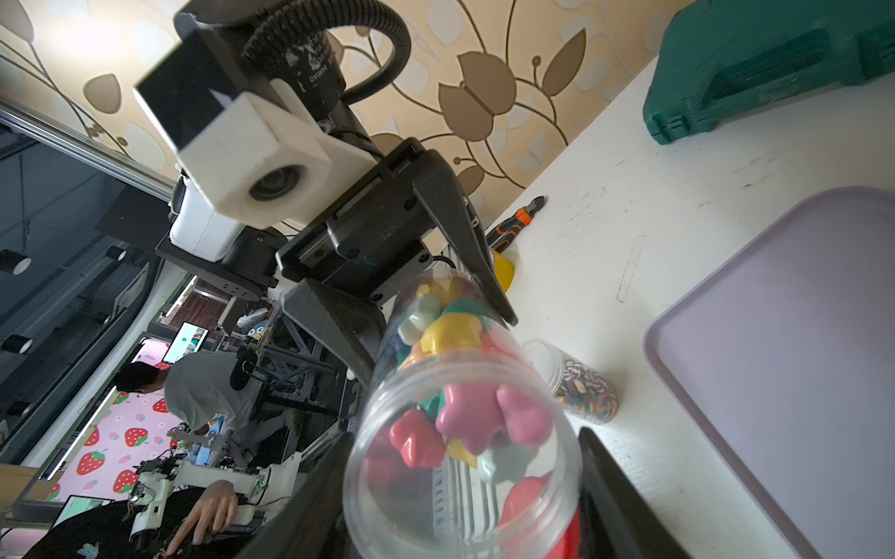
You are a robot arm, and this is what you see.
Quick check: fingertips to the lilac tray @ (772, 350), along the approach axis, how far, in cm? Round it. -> 15 cm or so.
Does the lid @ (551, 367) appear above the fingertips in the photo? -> Yes.
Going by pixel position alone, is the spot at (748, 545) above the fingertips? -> No.
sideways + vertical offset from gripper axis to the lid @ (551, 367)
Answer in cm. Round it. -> In the tool frame, pointing the fingers straight at the lid @ (551, 367) calls for a shift of 9 cm to the right and 12 cm down.
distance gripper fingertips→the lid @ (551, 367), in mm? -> The fingertips are 218 mm from the lid @ (551, 367).
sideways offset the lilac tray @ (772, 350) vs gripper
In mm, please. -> 264 mm to the right or so.
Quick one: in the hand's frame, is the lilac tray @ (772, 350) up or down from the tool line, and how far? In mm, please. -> The up/down offset of the lilac tray @ (772, 350) from the tool axis, in the end effector's frame, is 83 mm down.
